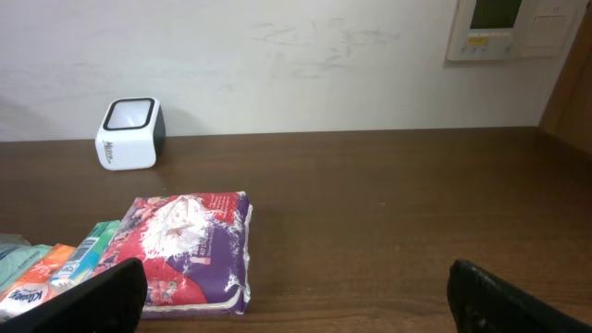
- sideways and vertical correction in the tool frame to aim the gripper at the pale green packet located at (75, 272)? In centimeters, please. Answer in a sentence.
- Aligning the claw with the pale green packet located at (75, 272) in the gripper's own frame takes 18.2 centimeters to the left and 11.2 centimeters down.
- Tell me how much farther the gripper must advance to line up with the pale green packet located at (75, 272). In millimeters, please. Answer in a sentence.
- Moving straight along its axis, the tool tip reaches the level of the pale green packet located at (75, 272) after 115 millimeters.
